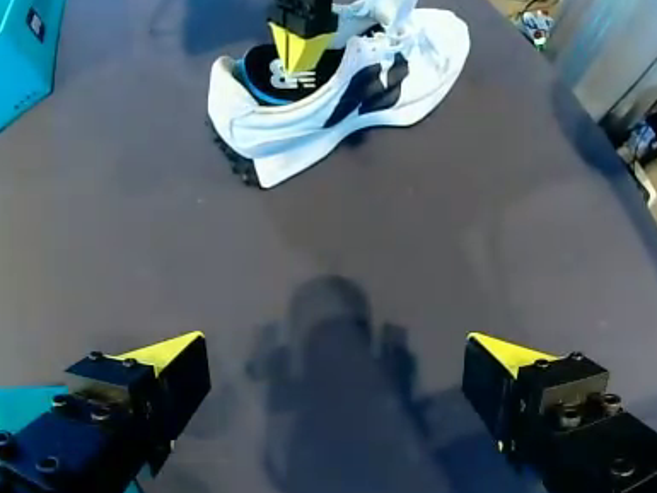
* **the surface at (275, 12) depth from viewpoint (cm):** 19.2
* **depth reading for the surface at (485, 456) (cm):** 26.2
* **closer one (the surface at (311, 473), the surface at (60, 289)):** surface at (311, 473)
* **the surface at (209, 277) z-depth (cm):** 30.9
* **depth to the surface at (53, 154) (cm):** 34.9
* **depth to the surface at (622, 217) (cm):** 31.3
